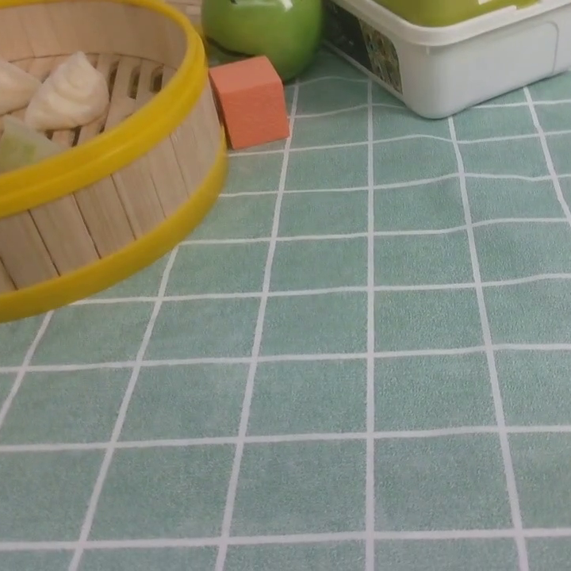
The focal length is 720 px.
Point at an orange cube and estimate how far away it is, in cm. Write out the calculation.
Location: (247, 101)
Endpoints: (241, 60), (261, 144)
Apparent size = √((261 - 241)² + (144 - 60)²) = 86 px
Actual size ≈ 4.7 cm
Depth = focal length × actual size / apparent size = 720 × 4.7 / 86 = 39.3 cm
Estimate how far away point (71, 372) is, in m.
0.30
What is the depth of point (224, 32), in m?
0.43
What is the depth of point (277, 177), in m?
0.39
